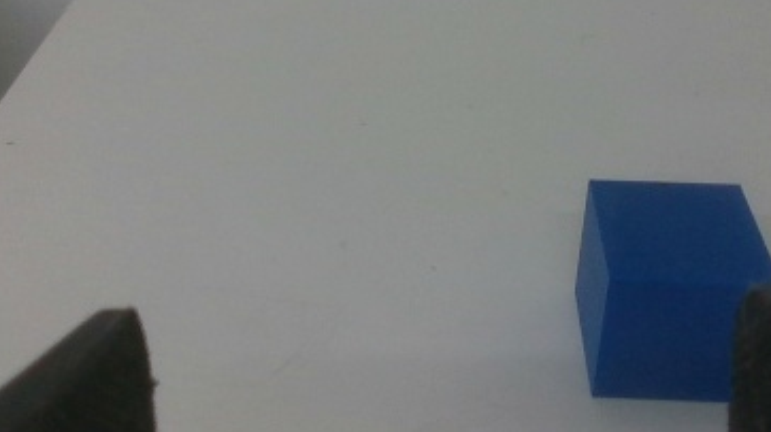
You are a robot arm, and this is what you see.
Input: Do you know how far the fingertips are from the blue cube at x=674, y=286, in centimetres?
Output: about 17.8 cm
